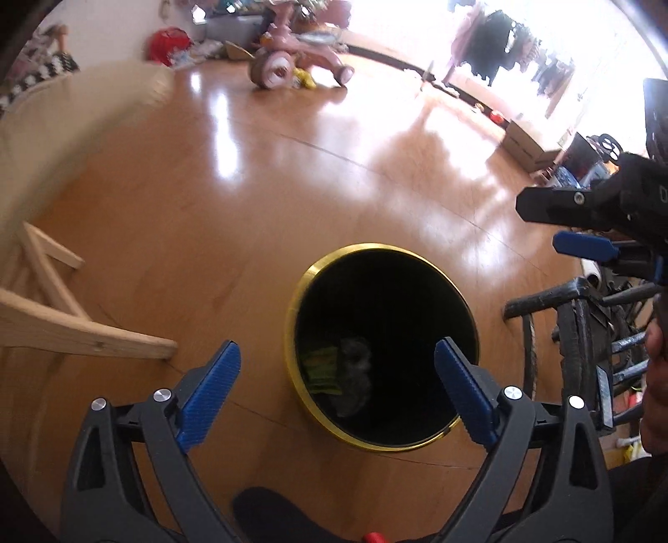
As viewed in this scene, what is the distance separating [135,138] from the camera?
67.1 centimetres

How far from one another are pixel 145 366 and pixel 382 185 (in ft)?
2.715

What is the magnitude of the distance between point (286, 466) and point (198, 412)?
422mm

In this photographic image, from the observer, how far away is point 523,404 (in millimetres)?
59

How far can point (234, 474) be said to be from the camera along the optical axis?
32.5 cm

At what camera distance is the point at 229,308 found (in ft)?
1.593

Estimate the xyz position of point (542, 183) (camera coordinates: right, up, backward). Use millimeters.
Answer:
(1710, 719, -1515)

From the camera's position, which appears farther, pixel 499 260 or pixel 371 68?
pixel 371 68

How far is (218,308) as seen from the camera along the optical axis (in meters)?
0.479

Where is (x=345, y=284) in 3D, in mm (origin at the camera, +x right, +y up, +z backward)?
(15, -19, -367)

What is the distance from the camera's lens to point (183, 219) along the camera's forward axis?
0.558 m

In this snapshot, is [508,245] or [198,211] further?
[508,245]

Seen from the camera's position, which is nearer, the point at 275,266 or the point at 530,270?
the point at 275,266

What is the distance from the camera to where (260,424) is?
1.280ft

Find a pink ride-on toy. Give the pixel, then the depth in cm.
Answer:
[292,62], 100.9 cm

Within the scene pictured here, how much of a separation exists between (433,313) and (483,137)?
1887mm

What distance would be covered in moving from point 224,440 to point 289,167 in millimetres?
740

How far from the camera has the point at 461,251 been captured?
753 mm
